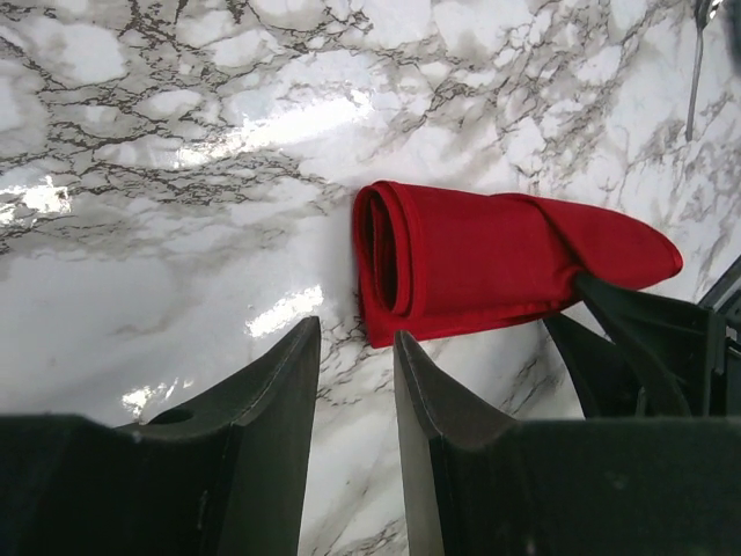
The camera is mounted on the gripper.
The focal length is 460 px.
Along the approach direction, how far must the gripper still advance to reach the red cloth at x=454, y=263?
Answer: 8.4 cm
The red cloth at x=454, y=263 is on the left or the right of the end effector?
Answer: right
